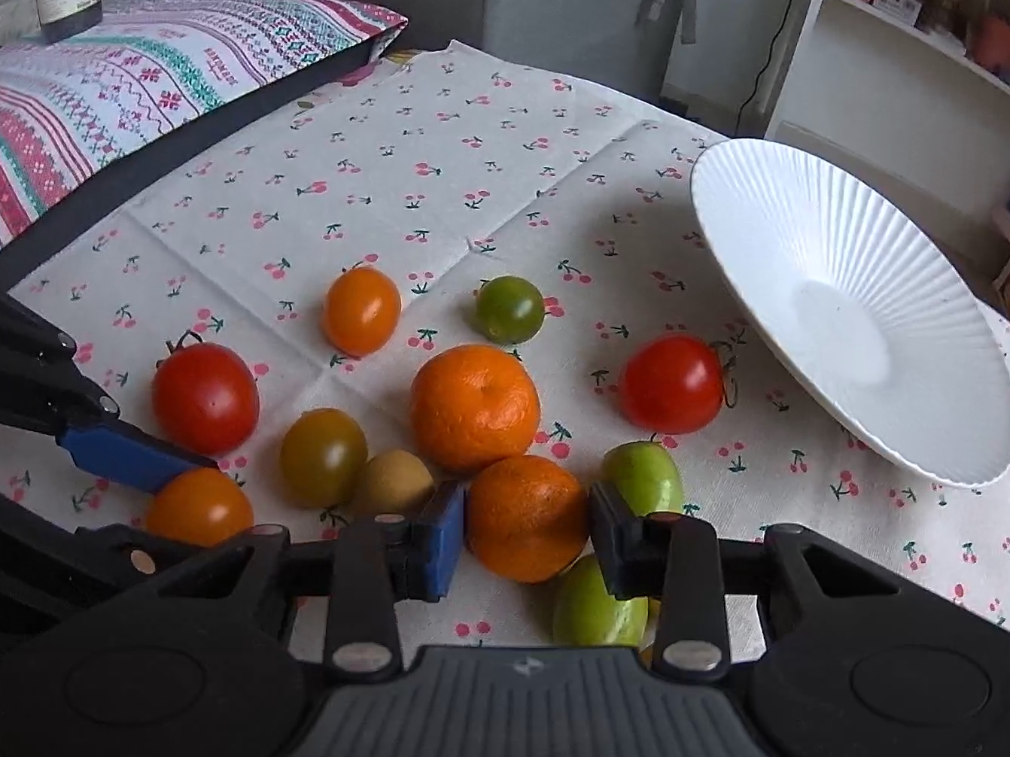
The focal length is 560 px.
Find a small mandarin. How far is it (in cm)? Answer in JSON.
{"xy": [527, 519], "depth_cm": 14.5}
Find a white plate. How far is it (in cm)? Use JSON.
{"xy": [900, 335], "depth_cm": 25.3}
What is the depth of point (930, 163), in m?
0.979
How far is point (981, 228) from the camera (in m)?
0.980
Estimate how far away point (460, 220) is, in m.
0.273
